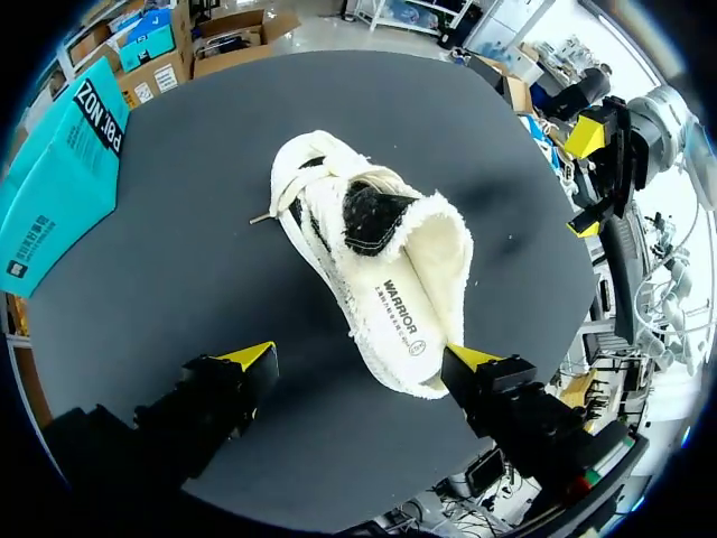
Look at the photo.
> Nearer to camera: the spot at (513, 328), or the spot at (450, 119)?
Of the spot at (513, 328) and the spot at (450, 119), nearest the camera position is the spot at (513, 328).
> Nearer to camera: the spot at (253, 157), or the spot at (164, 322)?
Of the spot at (253, 157) and the spot at (164, 322), nearest the camera position is the spot at (164, 322).
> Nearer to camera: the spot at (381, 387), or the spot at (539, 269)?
Of the spot at (381, 387) and the spot at (539, 269), nearest the camera position is the spot at (381, 387).
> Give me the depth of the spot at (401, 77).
The spot at (401, 77) appears at a camera distance of 329 millimetres.
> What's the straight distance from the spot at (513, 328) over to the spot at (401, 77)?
Between the spot at (513, 328) and the spot at (401, 77), the distance is 448 millimetres.
